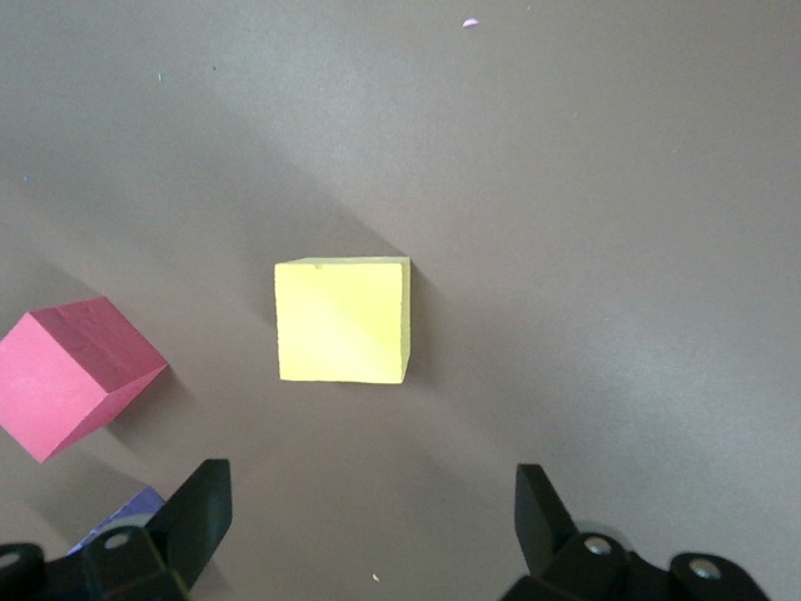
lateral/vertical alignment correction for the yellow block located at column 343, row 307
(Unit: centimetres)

2.0 cm left, 5.5 cm up

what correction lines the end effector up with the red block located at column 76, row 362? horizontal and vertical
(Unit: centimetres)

16.0 cm left, 2.5 cm up

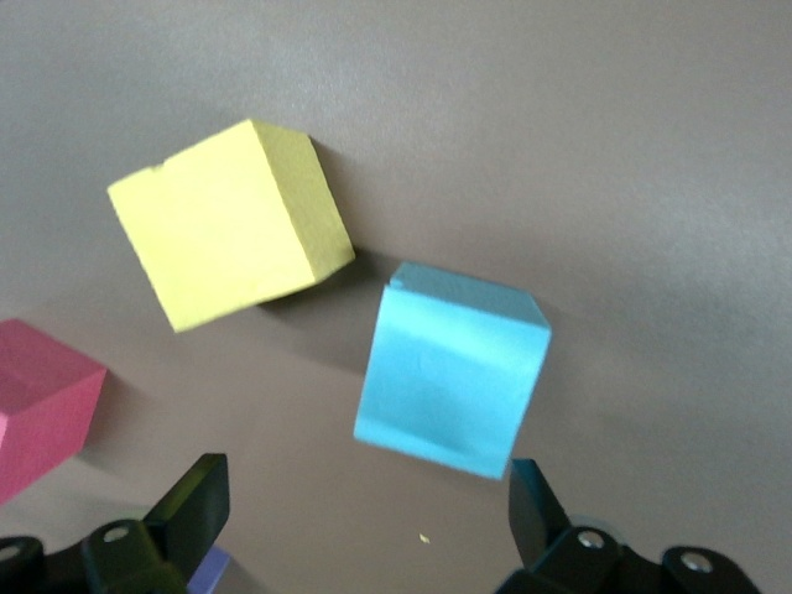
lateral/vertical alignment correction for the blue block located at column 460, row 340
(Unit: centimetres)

3.2 cm right, 4.8 cm up

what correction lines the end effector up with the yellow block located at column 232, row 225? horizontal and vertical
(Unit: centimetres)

4.9 cm left, 8.9 cm up

